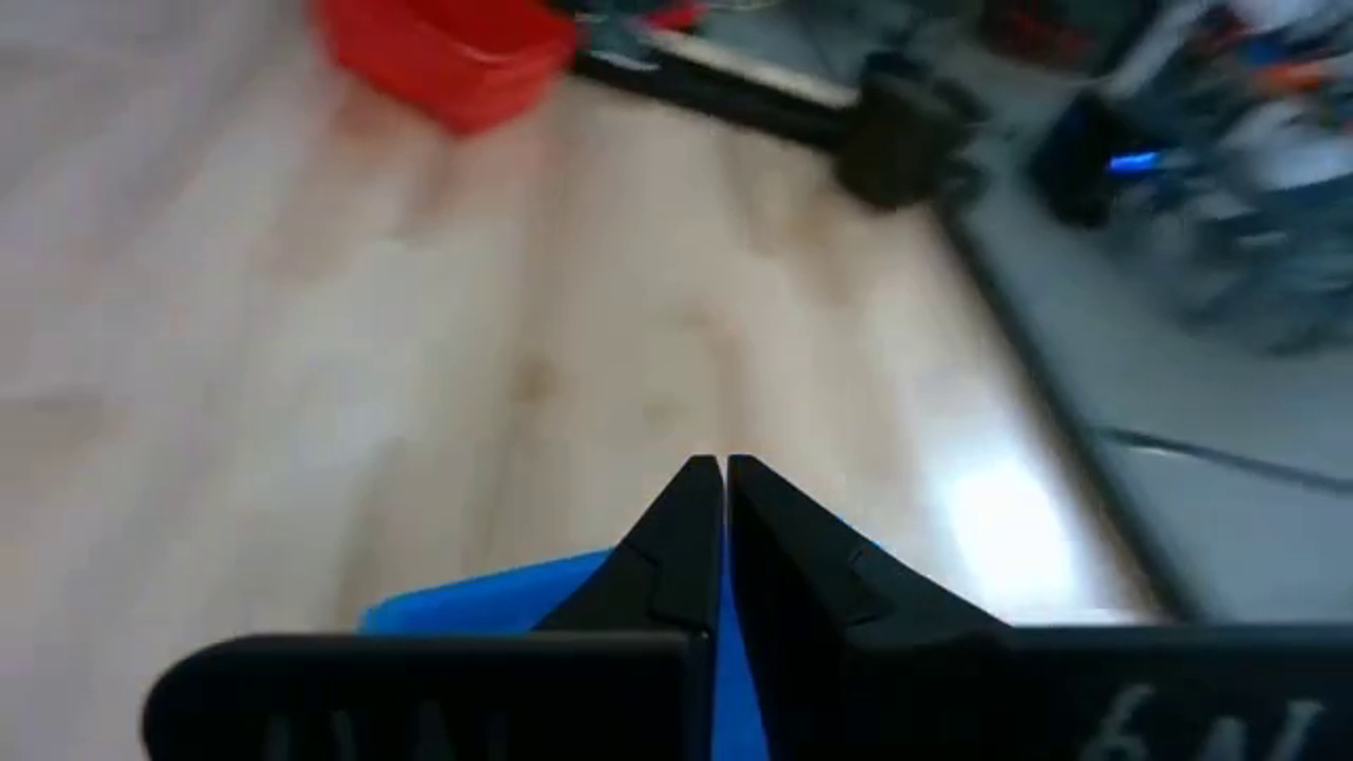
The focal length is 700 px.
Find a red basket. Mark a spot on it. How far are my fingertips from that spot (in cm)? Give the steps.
Where the fingertips would meet: pixel (739, 500), depth ≈ 10.9 cm
Red basket: pixel (461, 60), depth ≈ 43.4 cm
Ahead = object depth − fingertip depth = 43.4 − 10.9 = 32.5 cm
Right of the fingertips ≈ -14.2 cm
Down from the fingertips ≈ -22.0 cm
Straight-line distance = √(ahead² + right² + down²) = √(32.5² + (-14.2)² + (-22.0)²) = 41.7 cm
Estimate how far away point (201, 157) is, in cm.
37.6
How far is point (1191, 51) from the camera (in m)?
3.219
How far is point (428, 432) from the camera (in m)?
0.299
